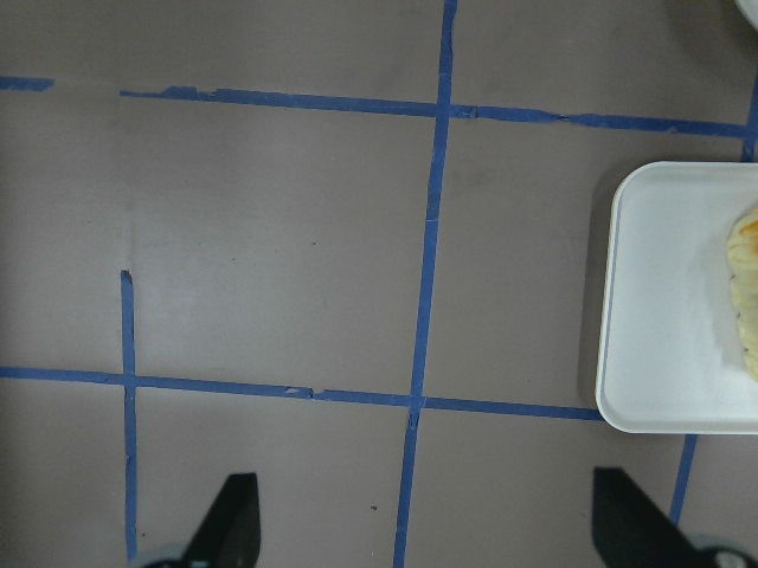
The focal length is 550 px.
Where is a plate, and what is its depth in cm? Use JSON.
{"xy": [672, 373], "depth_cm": 45.6}
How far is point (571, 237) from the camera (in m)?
0.438
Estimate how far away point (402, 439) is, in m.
0.476
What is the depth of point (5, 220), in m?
0.446
